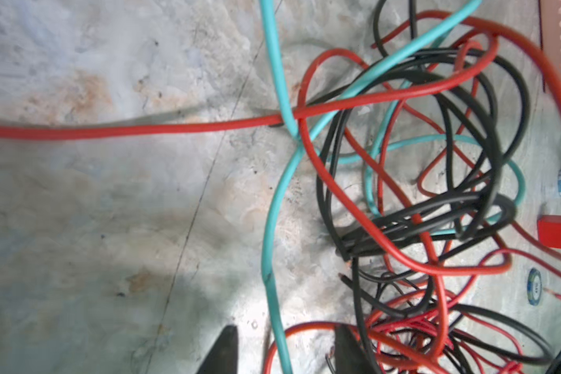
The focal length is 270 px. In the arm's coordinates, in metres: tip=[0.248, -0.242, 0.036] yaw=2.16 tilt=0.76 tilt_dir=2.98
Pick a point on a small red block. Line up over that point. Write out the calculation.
Small red block: at (558, 232)
Spot straight below the gripper: (250, 308)
Gap right in the picture ≈ 0.389 m
Gap up in the picture ≈ 0.008 m
Picture right, in the arm's axes = (cos(yaw), sin(yaw)) = (cos(2.16), sin(2.16)) = (-0.556, 0.831)
Picture up, in the arm's axes = (-sin(yaw), cos(yaw)) = (-0.831, -0.556)
Move = gap right · picture right + gap up · picture up = 0.389 · (-0.556, 0.831) + 0.008 · (-0.831, -0.556) = (-0.223, 0.319) m
Target = tip + move = (0.248, -0.242) + (-0.223, 0.319) = (0.025, 0.077) m
Distance to move = √((-0.223)² + 0.319²) = 0.389 m
Lined up before moving (within 0.02 m)? 0.389 ≥ 0.02, so no
